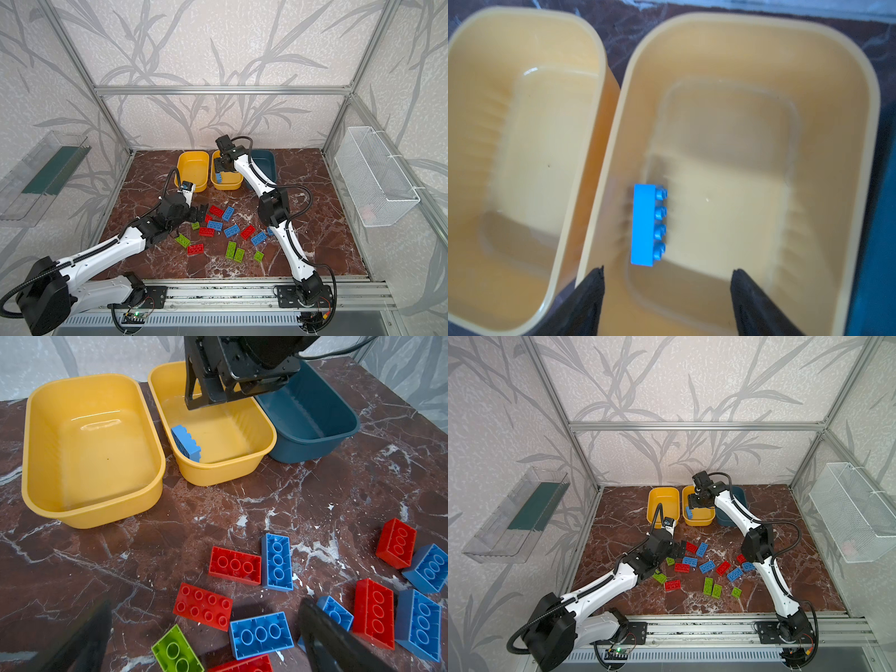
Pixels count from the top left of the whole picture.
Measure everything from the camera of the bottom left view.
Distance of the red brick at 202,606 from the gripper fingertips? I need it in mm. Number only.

136

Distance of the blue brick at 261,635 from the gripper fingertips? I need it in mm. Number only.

158

